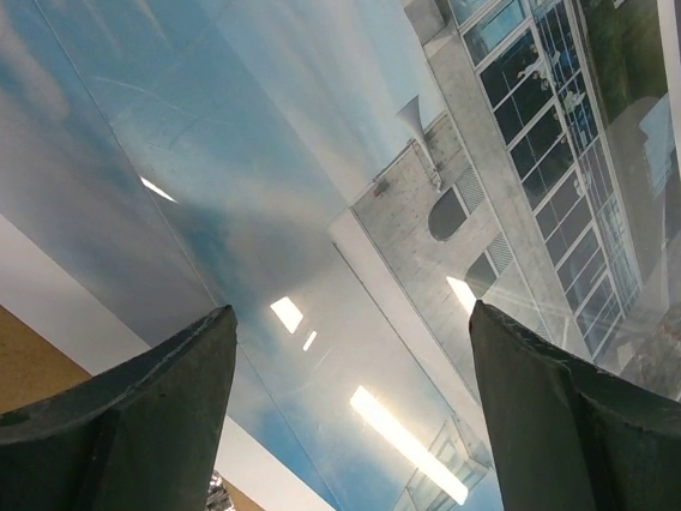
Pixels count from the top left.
Q: What's the distance to the surface at (x=660, y=116) from the camera position?
A. 27.7 centimetres
B. 14.8 centimetres
C. 8.0 centimetres
D. 4.3 centimetres
A: A
Q: What's the distance to the surface at (x=361, y=226) from the camera position?
A. 11.1 centimetres
B. 17.5 centimetres
A: B
Q: What's the distance to the surface at (x=251, y=226) from the camera position?
A. 15.2 centimetres
B. 31.8 centimetres
A: A
Q: What's the distance to the surface at (x=168, y=19) from the camera position?
A. 3.4 centimetres
B. 12.8 centimetres
C. 1.7 centimetres
D. 6.6 centimetres
A: B
Q: What's the distance to the surface at (x=489, y=499) from the camera position?
A. 25.2 centimetres
B. 17.6 centimetres
A: A
Q: What's the distance to the surface at (x=239, y=47) from the camera position?
A. 13.9 centimetres
B. 20.8 centimetres
A: A
